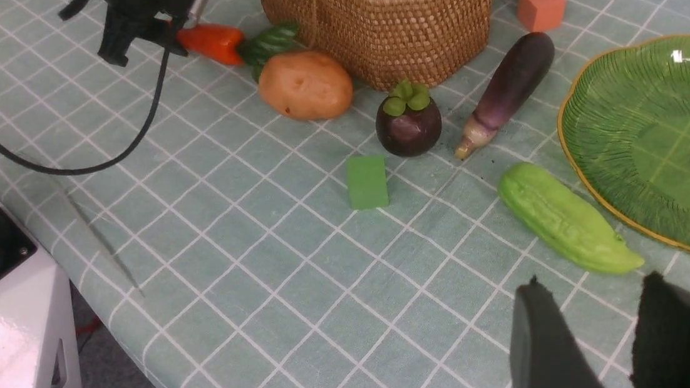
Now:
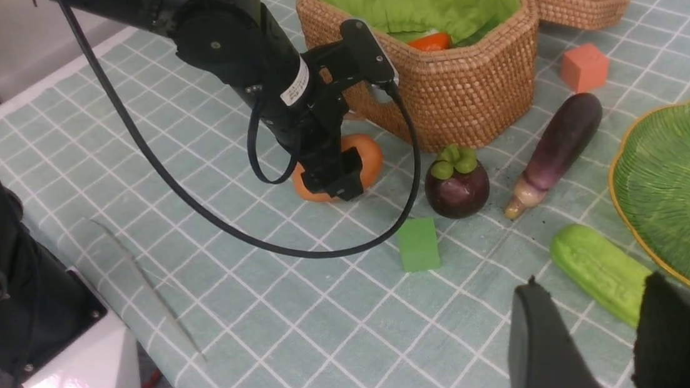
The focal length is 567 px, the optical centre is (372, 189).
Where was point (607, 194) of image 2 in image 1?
[555, 136]
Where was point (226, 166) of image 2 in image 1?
[167, 97]
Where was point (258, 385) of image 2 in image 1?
[198, 319]
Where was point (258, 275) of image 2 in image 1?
[200, 210]
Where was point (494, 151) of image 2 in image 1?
[448, 90]
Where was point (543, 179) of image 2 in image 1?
[492, 119]
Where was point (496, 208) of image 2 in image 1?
[447, 148]
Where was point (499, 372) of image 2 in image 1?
[441, 305]
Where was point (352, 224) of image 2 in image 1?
[300, 160]
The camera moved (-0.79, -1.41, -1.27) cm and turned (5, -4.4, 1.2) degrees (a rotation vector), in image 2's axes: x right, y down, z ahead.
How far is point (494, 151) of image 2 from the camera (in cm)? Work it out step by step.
In image 1: (448, 90)
Lens distortion: small
Without the rotation = (448, 90) rotated by (-5, 4.4, -1.2) degrees = (490, 137)
Disparity in y = 137 - 151 = -14 px
Pixels from centre = 137 - 189 = -52 px
Depth = (focal length * move down - pixels from centre * move ahead) / disparity = (567 * (-1.41) - (-52) * (-1.27)) / (-14) = (-799.47 - 66.04) / (-14) = -865.51 / (-14) = 61.8 cm
